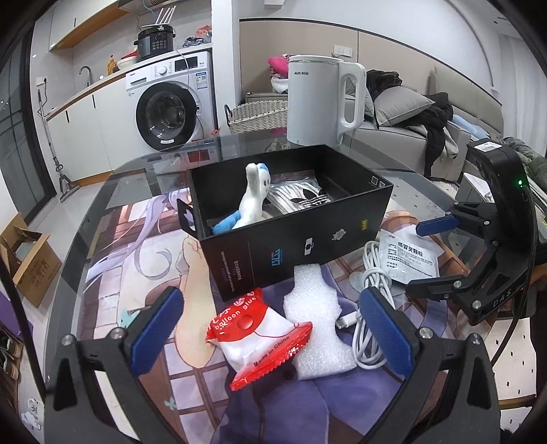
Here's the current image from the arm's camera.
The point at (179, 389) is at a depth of 11 centimeters.
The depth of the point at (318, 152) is 26 centimeters.
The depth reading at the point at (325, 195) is 23 centimeters.
